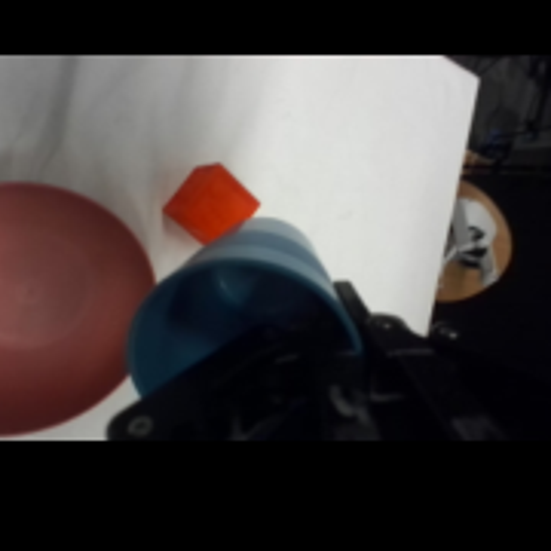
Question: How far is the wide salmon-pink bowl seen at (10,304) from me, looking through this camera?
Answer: 29cm.

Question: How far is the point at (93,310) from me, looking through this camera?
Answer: 32cm.

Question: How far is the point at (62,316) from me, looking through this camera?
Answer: 31cm.

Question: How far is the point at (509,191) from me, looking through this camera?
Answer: 118cm.

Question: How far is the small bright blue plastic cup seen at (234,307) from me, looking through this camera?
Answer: 19cm.

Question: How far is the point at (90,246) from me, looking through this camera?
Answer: 31cm.

